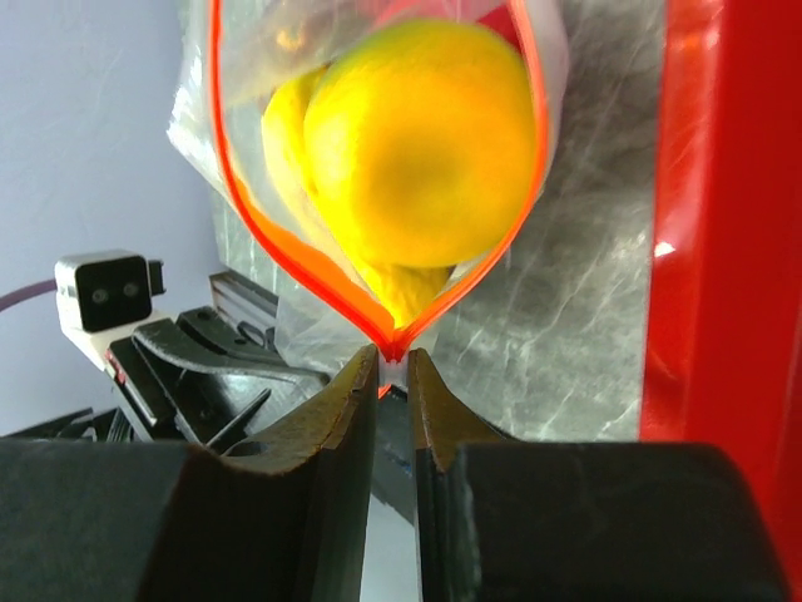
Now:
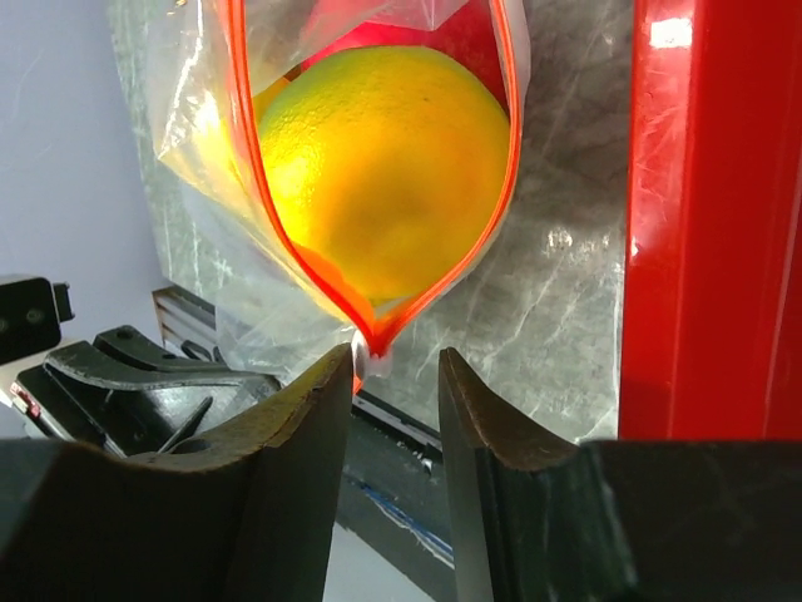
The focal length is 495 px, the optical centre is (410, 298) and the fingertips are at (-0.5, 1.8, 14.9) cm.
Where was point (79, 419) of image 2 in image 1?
[156, 391]
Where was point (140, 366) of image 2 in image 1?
[213, 349]
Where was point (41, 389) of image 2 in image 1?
[128, 360]
